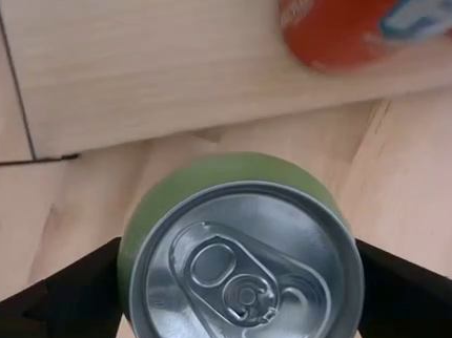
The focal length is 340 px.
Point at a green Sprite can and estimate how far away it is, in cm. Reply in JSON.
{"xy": [242, 283], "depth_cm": 7.8}
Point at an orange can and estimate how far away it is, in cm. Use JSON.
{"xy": [342, 33], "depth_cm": 13.7}
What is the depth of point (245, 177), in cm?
7.8
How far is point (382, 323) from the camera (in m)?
0.08
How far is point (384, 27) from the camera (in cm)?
11.8
